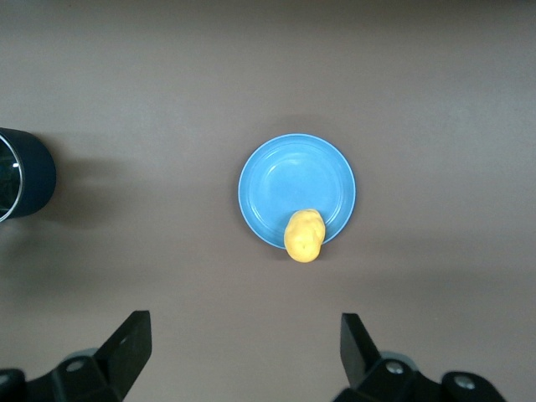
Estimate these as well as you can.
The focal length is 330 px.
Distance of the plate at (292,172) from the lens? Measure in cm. 57.0 centimeters
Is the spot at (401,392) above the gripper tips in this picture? No
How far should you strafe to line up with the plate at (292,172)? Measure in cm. Right: 5.4 centimeters
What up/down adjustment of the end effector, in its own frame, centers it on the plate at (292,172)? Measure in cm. Up: 6.4 centimeters
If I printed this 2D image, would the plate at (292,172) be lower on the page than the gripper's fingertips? No
